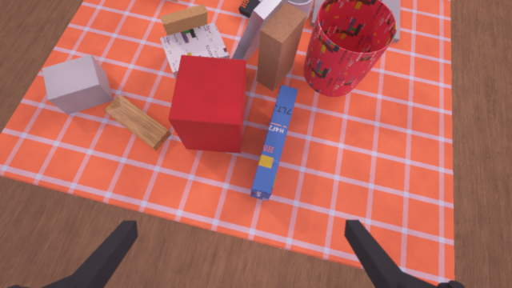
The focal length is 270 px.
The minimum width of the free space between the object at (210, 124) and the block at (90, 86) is 12 cm.
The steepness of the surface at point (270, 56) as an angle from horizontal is 90°.
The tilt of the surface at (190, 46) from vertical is 90°.
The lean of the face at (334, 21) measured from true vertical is 2°.
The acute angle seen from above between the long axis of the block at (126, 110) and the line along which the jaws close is 36°.
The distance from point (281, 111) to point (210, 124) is 10 cm.
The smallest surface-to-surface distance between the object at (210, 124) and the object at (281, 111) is 3 cm.
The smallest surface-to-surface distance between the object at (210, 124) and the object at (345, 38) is 10 cm.
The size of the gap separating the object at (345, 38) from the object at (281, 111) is 5 cm.
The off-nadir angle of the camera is 20°.
